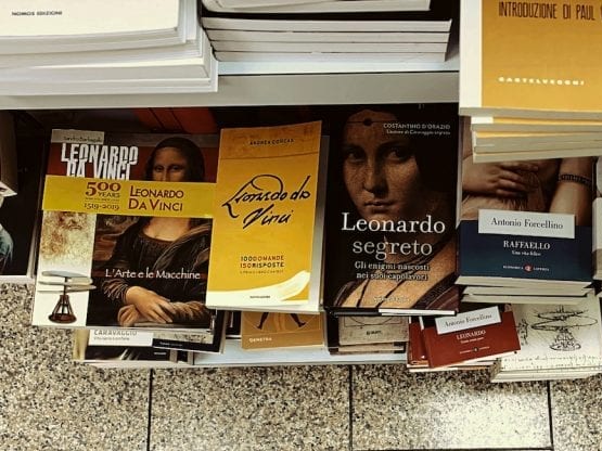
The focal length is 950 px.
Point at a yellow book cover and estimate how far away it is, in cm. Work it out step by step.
Pixel: (265, 219)
Edges: (258, 308), (273, 128)
Size in pixels = sqrt((273 - 258)^2 + (308 - 128)^2) = 181 px
Actual size: about 22.7 cm
Distance = focal length * actual size / size in pixels = 950 * 22.7 / 181 = 119.1 cm
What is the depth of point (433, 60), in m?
1.022
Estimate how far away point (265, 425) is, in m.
1.644
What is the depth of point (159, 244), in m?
1.239
